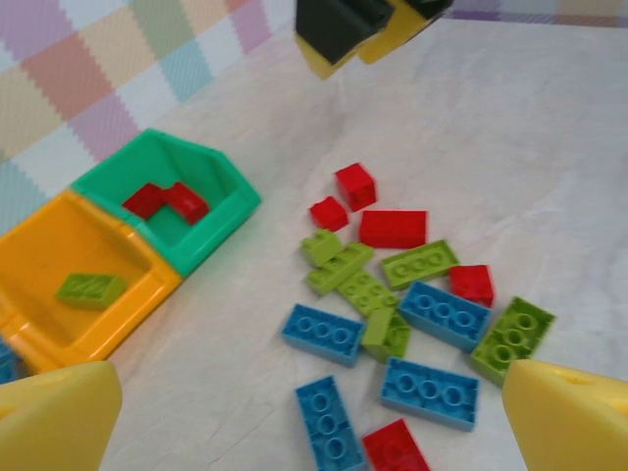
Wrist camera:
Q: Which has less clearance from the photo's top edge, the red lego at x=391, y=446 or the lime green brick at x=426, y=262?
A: the lime green brick
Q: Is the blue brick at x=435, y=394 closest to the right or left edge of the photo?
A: right
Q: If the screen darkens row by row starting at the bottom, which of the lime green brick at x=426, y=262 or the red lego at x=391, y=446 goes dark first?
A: the red lego
